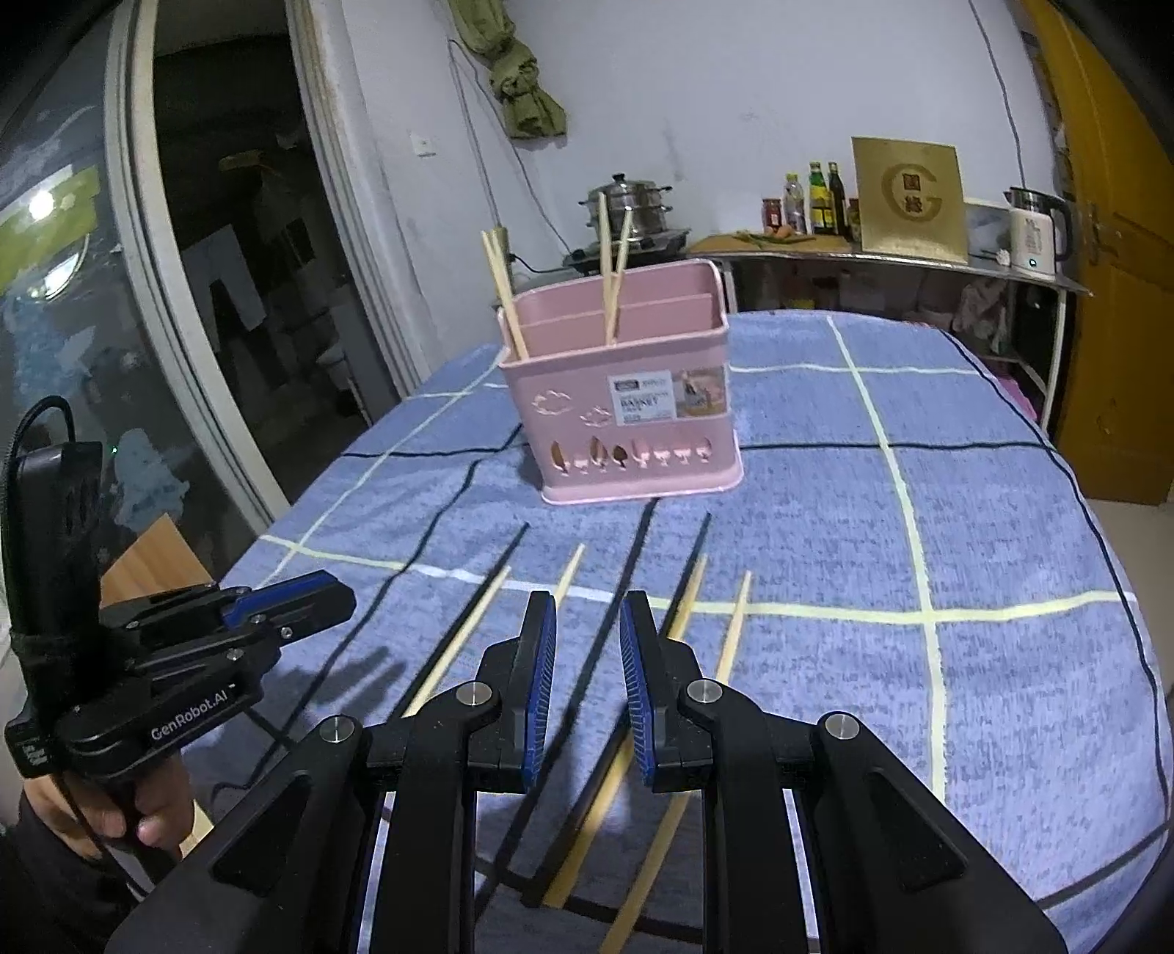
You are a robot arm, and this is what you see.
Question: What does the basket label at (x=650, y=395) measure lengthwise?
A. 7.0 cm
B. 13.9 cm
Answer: A

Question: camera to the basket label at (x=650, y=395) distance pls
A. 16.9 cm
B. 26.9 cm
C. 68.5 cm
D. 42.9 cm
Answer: B

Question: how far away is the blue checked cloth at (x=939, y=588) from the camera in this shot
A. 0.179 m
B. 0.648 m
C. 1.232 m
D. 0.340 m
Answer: A

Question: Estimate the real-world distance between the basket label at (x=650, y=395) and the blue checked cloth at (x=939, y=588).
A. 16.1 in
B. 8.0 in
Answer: B

